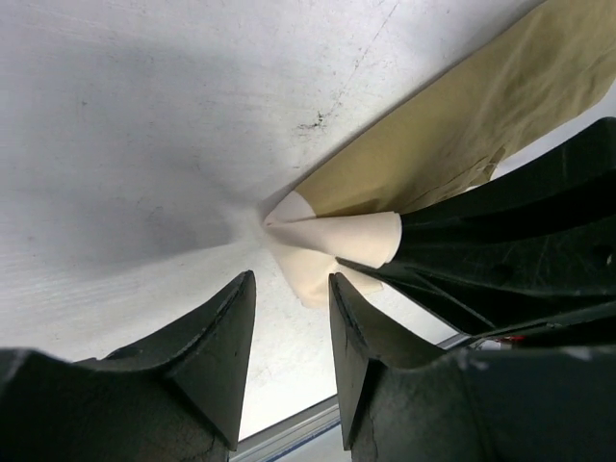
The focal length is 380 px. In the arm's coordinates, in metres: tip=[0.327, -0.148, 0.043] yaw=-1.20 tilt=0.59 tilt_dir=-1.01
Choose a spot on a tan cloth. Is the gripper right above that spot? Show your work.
Tan cloth: pixel (542, 72)
Where the gripper would land: (257, 232)
Gap right in the image ≈ 0.162 m
Gap up in the image ≈ 0.040 m
Image right, in the arm's axes = (cos(yaw), sin(yaw)) = (cos(-1.20), sin(-1.20)) = (0.362, -0.932)
Image up, in the arm's axes = (-sin(yaw), cos(yaw)) = (0.932, 0.362)
Move = gap right × image right + gap up × image up = 0.162 × (0.362, -0.932) + 0.040 × (0.932, 0.362) = (0.096, -0.137) m
Target = tip + move = (0.327, -0.148) + (0.096, -0.137) = (0.423, -0.285) m
Length of the move = √(0.096² + (-0.137)²) = 0.167 m
Lined up (within 0.02 m)? 0.167 ≥ 0.02, so no
